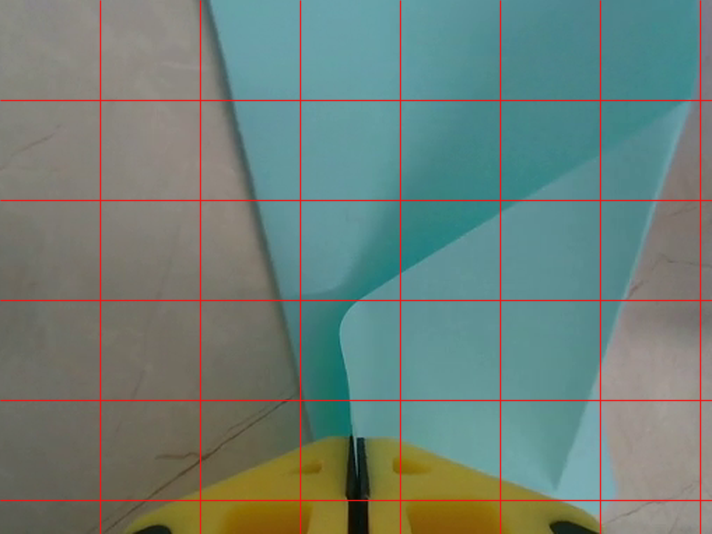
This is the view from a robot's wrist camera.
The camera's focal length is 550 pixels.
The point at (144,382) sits three inches from the camera.
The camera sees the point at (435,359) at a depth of five inches.
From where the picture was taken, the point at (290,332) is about four inches away.
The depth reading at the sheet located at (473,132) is five inches.
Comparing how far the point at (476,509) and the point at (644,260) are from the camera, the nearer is the point at (476,509).
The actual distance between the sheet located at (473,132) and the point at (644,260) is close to four inches.
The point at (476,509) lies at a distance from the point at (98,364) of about two inches.
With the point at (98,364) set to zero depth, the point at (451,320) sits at two inches.
